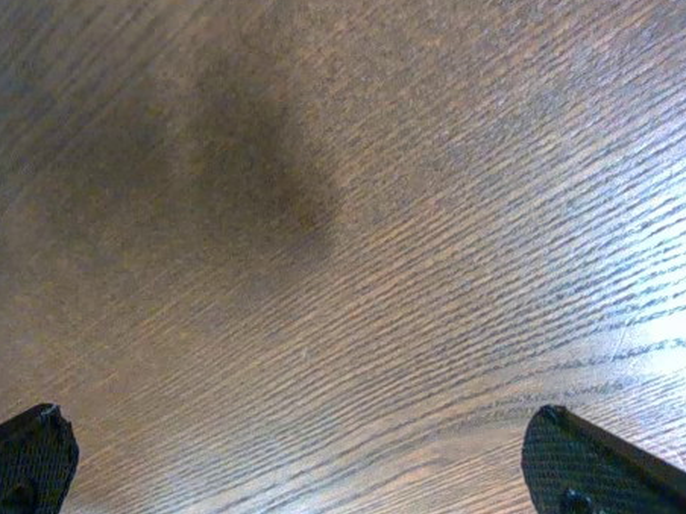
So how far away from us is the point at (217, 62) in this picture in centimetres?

14.9

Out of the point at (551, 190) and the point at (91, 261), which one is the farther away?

point at (91, 261)

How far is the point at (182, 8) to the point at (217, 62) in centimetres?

1.9

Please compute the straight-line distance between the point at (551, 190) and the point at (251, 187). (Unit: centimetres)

9.2

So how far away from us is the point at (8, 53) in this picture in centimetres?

15.7

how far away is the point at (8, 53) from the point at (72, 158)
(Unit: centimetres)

4.0

